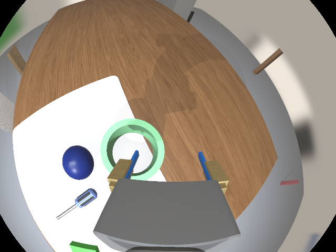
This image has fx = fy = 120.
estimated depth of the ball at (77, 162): 5.0 in.
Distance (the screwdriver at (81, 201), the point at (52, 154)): 4.5 in.
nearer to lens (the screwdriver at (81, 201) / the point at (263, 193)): The screwdriver at (81, 201).
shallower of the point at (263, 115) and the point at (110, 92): The point at (110, 92).
